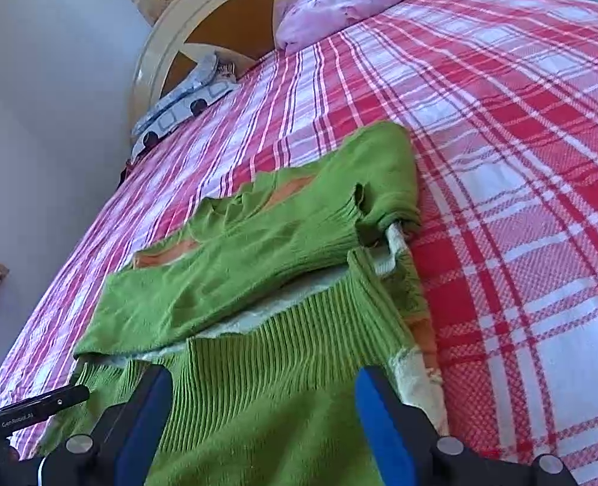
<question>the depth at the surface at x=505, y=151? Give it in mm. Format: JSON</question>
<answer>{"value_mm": 252}</answer>
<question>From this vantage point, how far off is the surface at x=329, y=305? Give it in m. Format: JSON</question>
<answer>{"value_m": 0.216}</answer>
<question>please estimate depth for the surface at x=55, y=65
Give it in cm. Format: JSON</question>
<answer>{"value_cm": 163.0}</answer>
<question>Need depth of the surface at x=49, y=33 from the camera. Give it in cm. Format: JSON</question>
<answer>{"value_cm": 150.9}</answer>
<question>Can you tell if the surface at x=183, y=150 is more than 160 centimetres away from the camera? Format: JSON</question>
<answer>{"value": false}</answer>
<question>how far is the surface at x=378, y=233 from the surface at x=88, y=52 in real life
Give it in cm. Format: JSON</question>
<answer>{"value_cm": 210.9}</answer>
